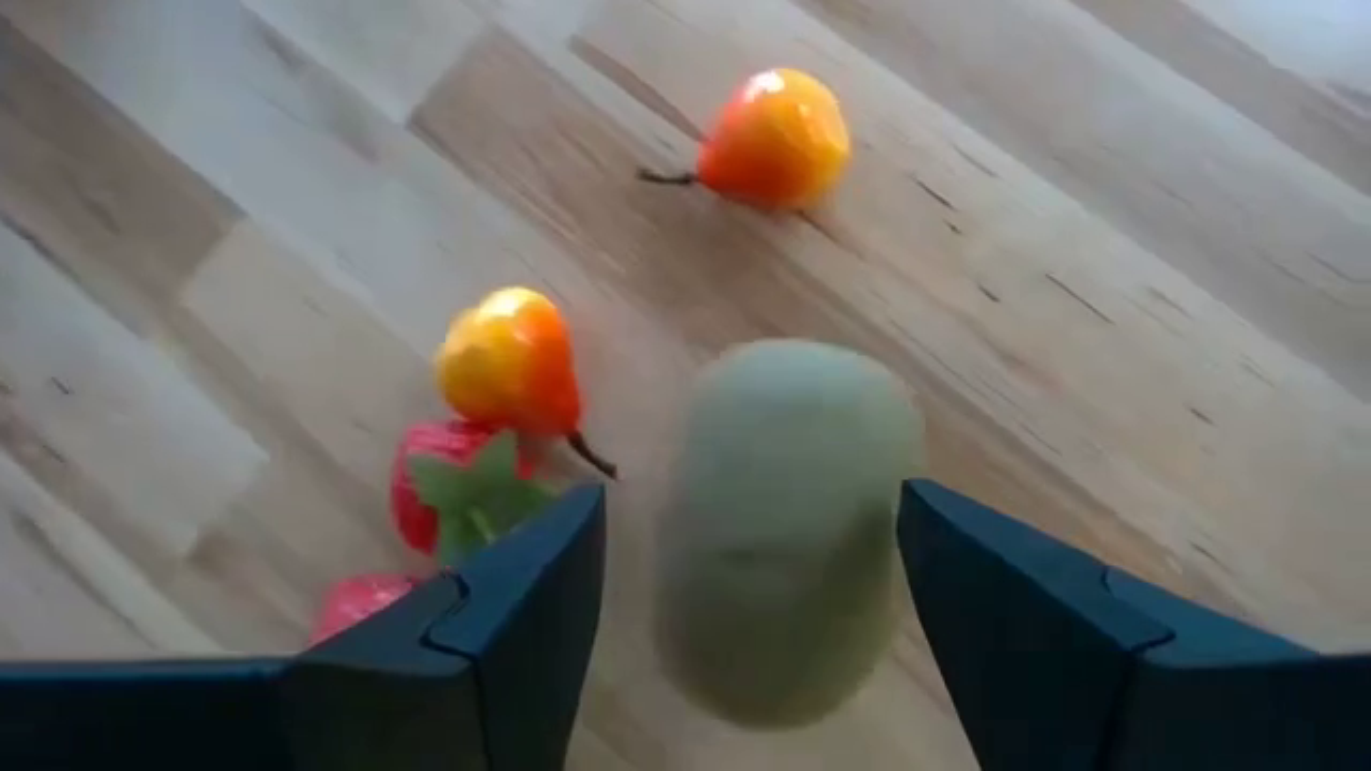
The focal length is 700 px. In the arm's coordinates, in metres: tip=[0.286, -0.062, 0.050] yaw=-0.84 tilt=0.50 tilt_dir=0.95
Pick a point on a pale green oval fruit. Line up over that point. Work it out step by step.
Pale green oval fruit: at (802, 448)
Spot straight below the gripper: (766, 500)
Error right in the picture ≈ 0.006 m
Error up in the picture ≈ 0.008 m
Picture right, in the arm's axes = (cos(yaw), sin(yaw)) = (cos(-0.84), sin(-0.84)) = (0.667, -0.745)
Picture up, in the arm's axes = (-sin(yaw), cos(yaw)) = (0.745, 0.667)
Move = error right × picture right + error up × picture up = 0.006 × (0.667, -0.745) + 0.008 × (0.745, 0.667) = (0.010, 0.001) m
New position = tip + move = (0.286, -0.062) + (0.010, 0.001) = (0.296, -0.061) m
Distance to move = √(0.010² + 0.001²) = 0.010 m
Lined up before moving (within 0.02 m)? 0.010 < 0.02, so yes
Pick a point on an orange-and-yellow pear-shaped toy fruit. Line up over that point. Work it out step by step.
Orange-and-yellow pear-shaped toy fruit: at (778, 148)
Spot straight below the gripper: (766, 500)
Error right in the picture ≈ 0.003 m
Error up in the picture ≈ 0.075 m
Picture right, in the arm's axes = (cos(yaw), sin(yaw)) = (cos(-0.84), sin(-0.84)) = (0.667, -0.745)
Picture up, in the arm's axes = (-sin(yaw), cos(yaw)) = (0.745, 0.667)
Move = error right × picture right + error up × picture up = 0.003 × (0.667, -0.745) + 0.075 × (0.745, 0.667) = (0.058, 0.048) m
New position = tip + move = (0.286, -0.062) + (0.058, 0.048) = (0.344, -0.014) m
Distance to move = √(0.058² + 0.048²) = 0.075 m
Lined up before moving (within 0.02 m)? 0.075 ≥ 0.02, so no
